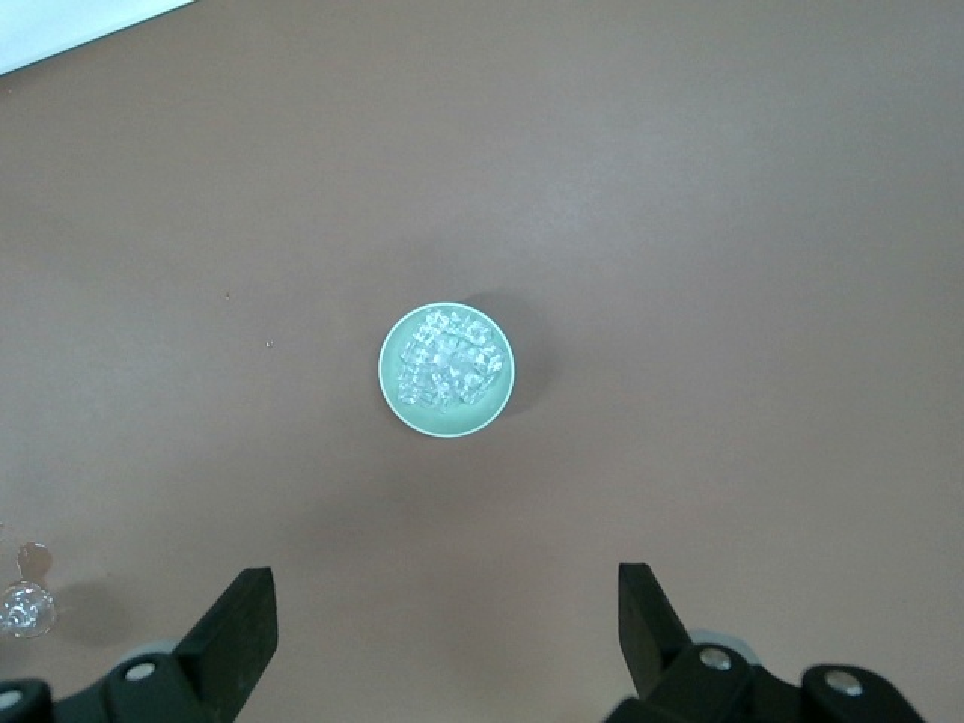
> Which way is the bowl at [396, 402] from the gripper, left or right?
left
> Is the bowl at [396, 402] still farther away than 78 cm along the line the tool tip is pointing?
No
